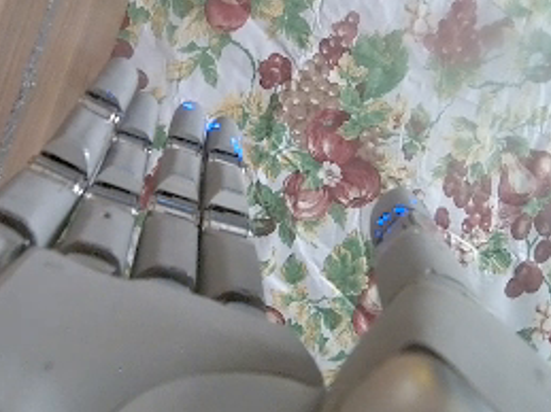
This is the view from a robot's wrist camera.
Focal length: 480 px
distance the point at 149,52 and the point at 435,181
Give it in centimetres. Just the number.
40.0
Give me the range from the camera to the point at 411,111. Give it in centimetres. Just the number.
63.1
i need the depth for the point at 149,52
Give it in centimetres. Just the number.
55.8
How far off is the point at 258,73 from whoever took this picture (centimetres)? Just the number.
58.8
Distance from camera to the point at 339,338: does it exceed 40 cm? (yes/no)
yes
From the camera, how far is the point at 435,181 (centimetres)? Just the number.
65.0
